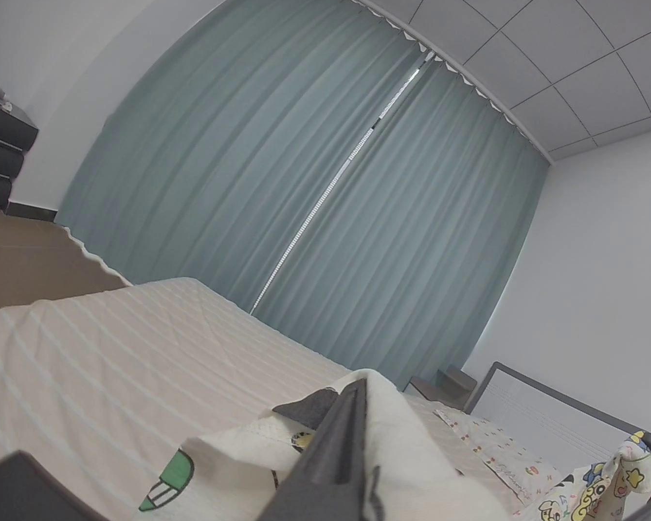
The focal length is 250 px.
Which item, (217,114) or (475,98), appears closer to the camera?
(217,114)

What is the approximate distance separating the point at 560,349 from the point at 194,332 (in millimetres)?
1869

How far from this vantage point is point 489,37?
123.9 centimetres

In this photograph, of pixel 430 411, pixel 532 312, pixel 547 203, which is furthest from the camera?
pixel 547 203

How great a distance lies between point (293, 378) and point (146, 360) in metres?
0.526

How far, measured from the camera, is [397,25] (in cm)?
162.2

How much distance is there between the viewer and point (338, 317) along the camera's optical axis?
1.648 meters

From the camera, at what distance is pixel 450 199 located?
67.43 inches

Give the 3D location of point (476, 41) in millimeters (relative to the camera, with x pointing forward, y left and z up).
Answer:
(1348, -1119, 1750)

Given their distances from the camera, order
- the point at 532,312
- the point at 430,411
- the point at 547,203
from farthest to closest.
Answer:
the point at 547,203 > the point at 532,312 > the point at 430,411

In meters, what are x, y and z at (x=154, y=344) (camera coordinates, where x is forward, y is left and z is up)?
(0.611, 0.466, -0.224)

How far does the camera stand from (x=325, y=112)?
159.1 cm

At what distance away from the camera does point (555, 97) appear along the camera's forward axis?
4.144 ft

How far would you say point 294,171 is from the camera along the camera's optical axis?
158.6 centimetres

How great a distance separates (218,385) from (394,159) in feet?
5.439

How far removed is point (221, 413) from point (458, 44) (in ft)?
8.792

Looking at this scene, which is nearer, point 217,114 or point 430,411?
point 430,411

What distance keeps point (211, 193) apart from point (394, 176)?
4.034 ft

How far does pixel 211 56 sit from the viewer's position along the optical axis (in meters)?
1.498

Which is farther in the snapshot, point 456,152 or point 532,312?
point 456,152

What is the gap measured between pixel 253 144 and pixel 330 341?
1386 mm

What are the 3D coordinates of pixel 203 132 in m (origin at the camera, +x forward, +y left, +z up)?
(1.537, 0.851, 0.844)

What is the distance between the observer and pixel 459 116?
171.5cm
